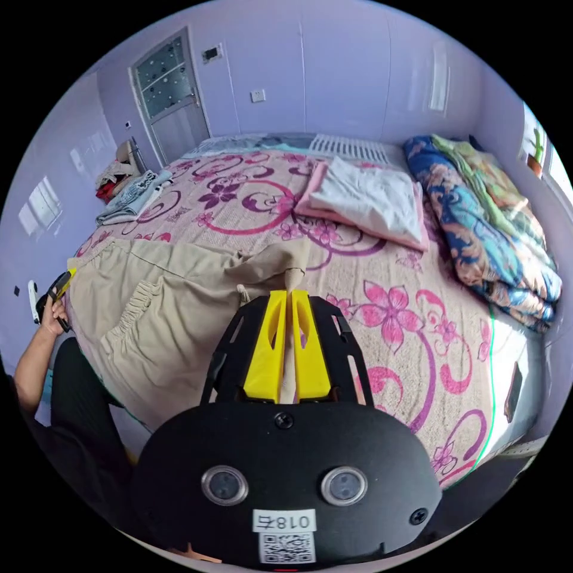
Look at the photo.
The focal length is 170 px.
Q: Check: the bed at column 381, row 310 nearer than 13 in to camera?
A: yep
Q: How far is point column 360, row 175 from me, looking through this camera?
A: 39.0 cm
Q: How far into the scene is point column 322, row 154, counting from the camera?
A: 56.7 cm
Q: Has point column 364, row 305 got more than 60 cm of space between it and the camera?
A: nope
